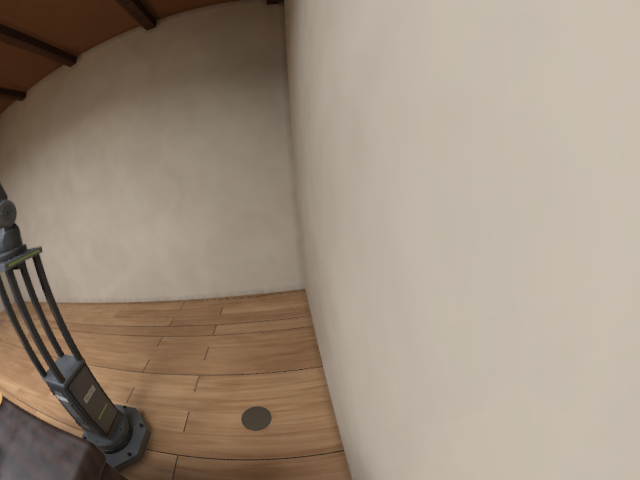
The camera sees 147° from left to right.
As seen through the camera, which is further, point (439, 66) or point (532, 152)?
point (439, 66)

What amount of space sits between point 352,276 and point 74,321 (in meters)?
2.707

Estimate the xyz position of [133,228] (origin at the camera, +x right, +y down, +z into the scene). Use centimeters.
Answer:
(-161.3, -9.9, 174.3)

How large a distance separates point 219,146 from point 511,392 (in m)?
1.995

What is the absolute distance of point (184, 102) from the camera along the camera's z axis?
61.08 inches

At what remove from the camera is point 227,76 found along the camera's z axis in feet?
5.095

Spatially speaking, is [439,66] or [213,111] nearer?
[439,66]

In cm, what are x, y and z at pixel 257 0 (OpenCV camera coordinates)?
(-52.7, -201.8, 136.8)

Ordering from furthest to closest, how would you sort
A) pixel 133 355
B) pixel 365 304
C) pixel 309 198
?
1. pixel 133 355
2. pixel 309 198
3. pixel 365 304

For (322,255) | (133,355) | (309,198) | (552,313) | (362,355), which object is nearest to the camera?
(552,313)

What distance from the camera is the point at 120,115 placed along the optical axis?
145.7 cm

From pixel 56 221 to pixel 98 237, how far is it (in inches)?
27.15

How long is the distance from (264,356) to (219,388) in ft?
1.101

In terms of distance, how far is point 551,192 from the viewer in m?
0.064

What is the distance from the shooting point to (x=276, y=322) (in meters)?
1.651

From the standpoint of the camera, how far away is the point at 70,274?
5.606 ft

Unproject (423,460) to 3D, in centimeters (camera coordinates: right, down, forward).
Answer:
(10.0, 21.4, 16.0)

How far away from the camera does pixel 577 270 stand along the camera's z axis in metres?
0.054

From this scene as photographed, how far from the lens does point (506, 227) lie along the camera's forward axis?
0.092 meters

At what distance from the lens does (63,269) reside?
1.677 meters

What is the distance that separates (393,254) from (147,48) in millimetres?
2519

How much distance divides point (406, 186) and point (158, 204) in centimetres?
209.3

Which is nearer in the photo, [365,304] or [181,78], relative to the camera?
[365,304]
